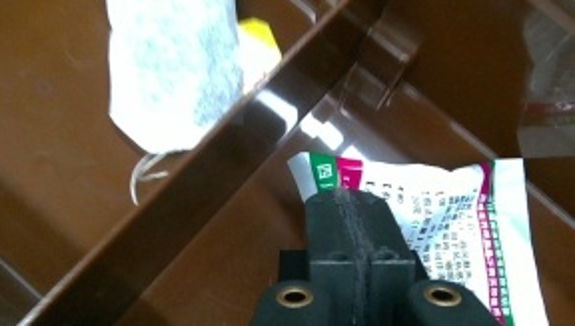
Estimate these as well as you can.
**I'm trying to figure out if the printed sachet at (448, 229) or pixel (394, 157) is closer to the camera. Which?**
the printed sachet at (448, 229)

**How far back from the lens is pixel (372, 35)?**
131 mm

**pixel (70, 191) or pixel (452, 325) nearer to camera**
pixel (452, 325)

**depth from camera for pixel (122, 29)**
135 mm

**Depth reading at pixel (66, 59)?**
140 mm

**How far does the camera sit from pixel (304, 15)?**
151 mm

